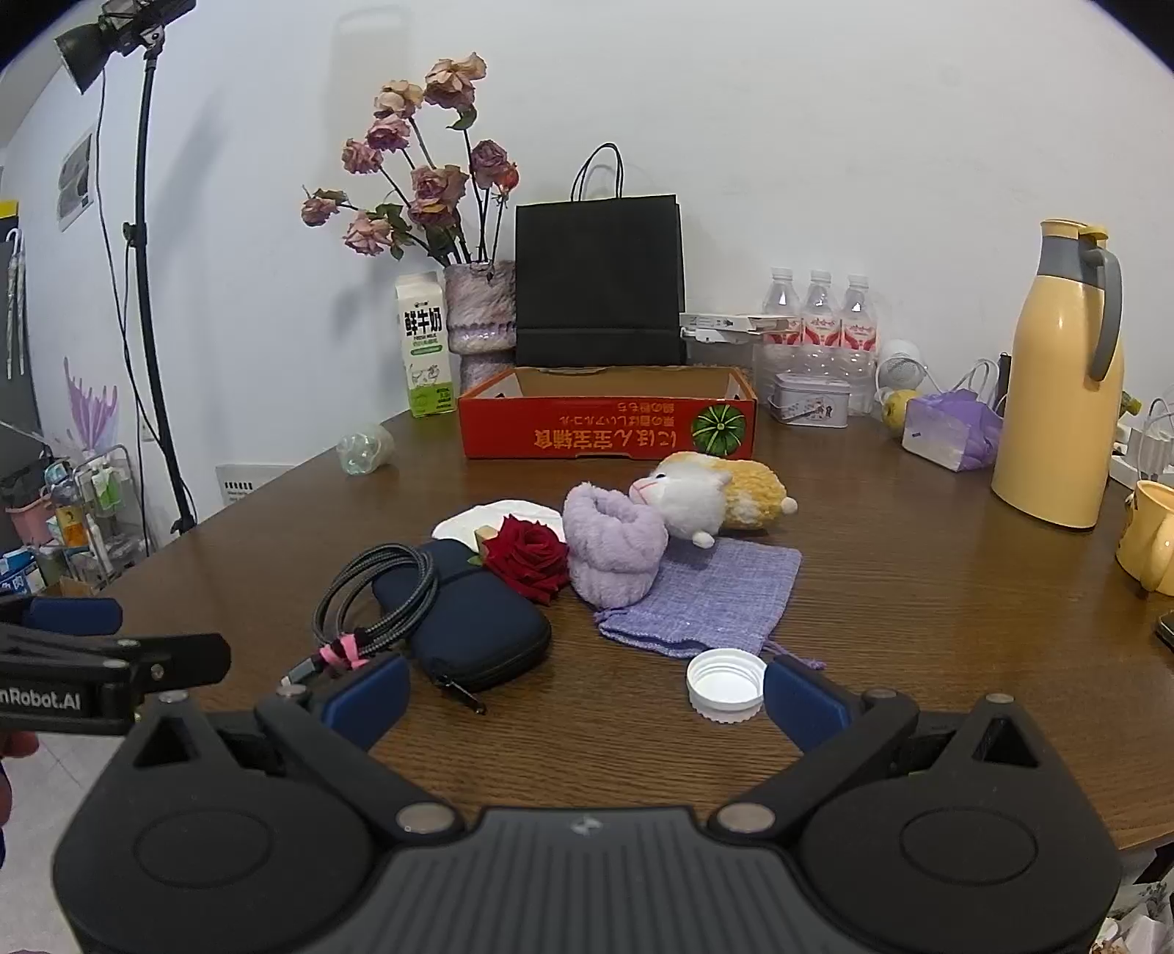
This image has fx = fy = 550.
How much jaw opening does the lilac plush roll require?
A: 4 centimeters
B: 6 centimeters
B

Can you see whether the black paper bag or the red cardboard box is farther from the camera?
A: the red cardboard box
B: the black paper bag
B

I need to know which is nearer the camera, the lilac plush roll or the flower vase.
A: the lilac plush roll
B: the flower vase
A

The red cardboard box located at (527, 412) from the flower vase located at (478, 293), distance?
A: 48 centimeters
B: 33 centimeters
B

